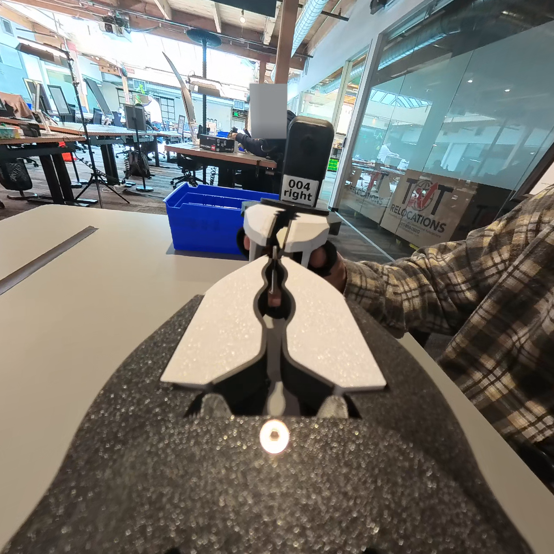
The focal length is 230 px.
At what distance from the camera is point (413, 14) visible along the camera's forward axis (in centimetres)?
258.3

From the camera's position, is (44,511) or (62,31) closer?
(44,511)

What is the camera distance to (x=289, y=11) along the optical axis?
9.609ft

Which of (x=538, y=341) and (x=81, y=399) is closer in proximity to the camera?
(x=81, y=399)

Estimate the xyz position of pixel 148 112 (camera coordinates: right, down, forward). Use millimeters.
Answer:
(-2071, -2636, 3736)

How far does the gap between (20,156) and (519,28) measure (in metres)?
3.71

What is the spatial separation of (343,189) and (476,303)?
416.4 centimetres

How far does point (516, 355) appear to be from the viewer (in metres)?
0.29

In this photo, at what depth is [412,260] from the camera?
41.6 cm

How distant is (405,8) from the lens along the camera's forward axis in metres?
2.65

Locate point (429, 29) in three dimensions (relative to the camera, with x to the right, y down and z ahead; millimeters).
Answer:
(1580, -2561, 2403)

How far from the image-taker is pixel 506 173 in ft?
5.45

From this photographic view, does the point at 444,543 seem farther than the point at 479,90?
No

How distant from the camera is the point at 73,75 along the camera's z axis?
2065 mm

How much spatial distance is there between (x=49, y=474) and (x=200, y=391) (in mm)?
208

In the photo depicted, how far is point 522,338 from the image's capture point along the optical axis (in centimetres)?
28.4

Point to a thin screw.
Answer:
(273, 277)

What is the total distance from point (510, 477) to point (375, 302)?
204 millimetres
